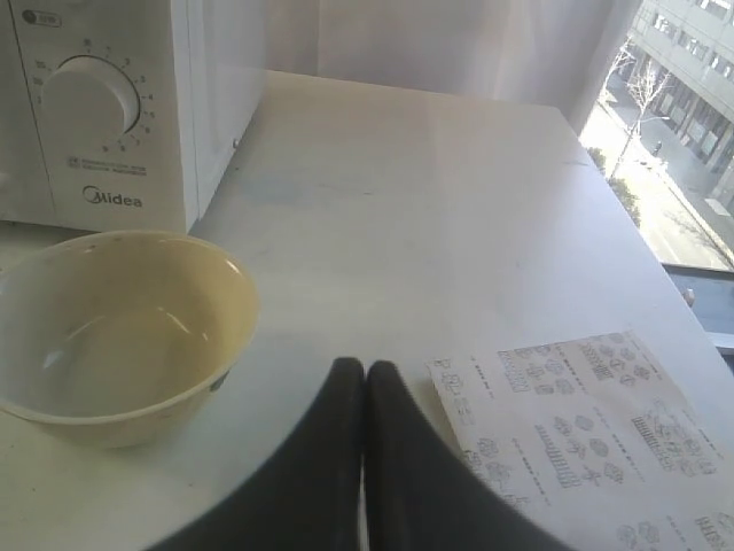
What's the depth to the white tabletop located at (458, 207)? About 51.5 cm
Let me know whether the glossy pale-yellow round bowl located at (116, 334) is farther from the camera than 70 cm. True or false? False
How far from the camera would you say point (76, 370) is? About 30.2 cm
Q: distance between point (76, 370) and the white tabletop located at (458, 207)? About 33.5 cm
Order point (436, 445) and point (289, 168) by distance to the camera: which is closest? Point (436, 445)
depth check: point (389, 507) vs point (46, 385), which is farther Point (46, 385)
